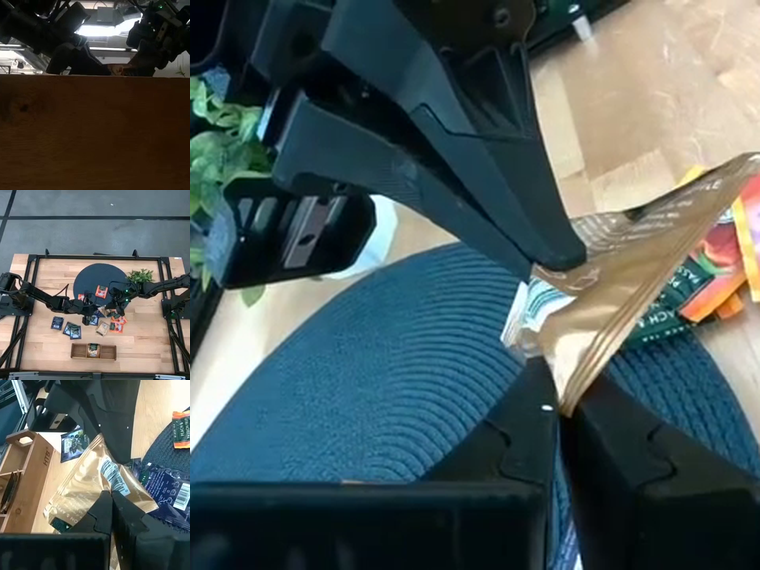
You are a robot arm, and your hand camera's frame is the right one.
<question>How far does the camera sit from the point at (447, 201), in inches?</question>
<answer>5.2</answer>
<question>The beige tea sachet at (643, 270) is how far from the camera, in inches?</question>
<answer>4.2</answer>
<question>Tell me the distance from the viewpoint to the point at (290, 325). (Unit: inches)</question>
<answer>16.6</answer>
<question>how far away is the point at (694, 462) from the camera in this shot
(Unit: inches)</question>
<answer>2.3</answer>
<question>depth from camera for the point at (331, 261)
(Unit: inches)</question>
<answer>8.2</answer>
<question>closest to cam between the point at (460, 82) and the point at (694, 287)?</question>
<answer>point at (460, 82)</answer>
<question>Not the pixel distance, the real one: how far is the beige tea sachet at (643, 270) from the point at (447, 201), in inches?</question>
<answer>2.1</answer>
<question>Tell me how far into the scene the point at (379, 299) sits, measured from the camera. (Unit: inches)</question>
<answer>14.6</answer>
